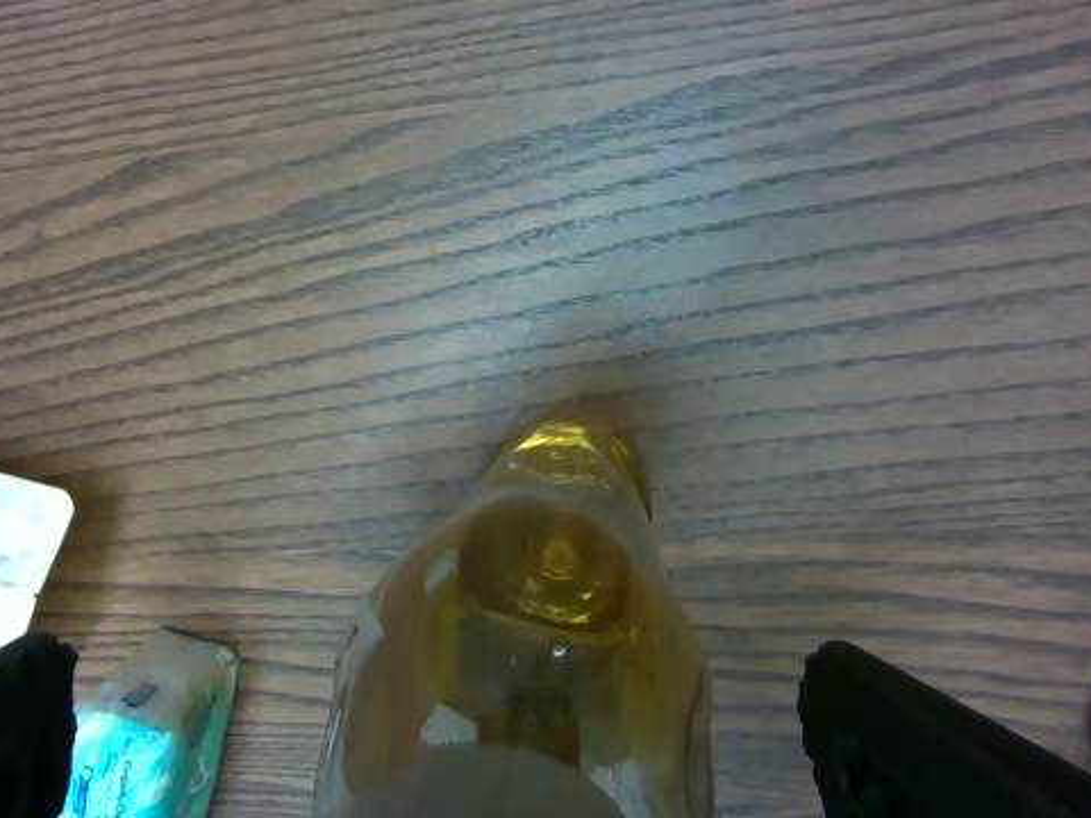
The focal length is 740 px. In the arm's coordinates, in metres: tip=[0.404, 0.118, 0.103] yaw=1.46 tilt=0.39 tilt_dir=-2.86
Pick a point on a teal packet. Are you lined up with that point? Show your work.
Teal packet: at (153, 716)
Where the gripper would land: (520, 504)
Error right in the image ≈ -0.085 m
Error up in the image ≈ -0.048 m
Image right, in the arm's axes = (cos(yaw), sin(yaw)) = (cos(1.46), sin(1.46)) = (0.111, 0.994)
Image up, in the arm's axes = (-sin(yaw), cos(yaw)) = (-0.994, 0.111)
Move = error right · image right + error up · image up = -0.085 · (0.111, 0.994) + (-0.048) · (-0.994, 0.111) = (0.038, -0.090) m
Target = tip + move = (0.404, 0.118) + (0.038, -0.090) = (0.442, 0.028) m
Length of the move = √(0.038² + (-0.090)²) = 0.098 m
Lined up (within 0.02 m)? 0.098 ≥ 0.02, so no
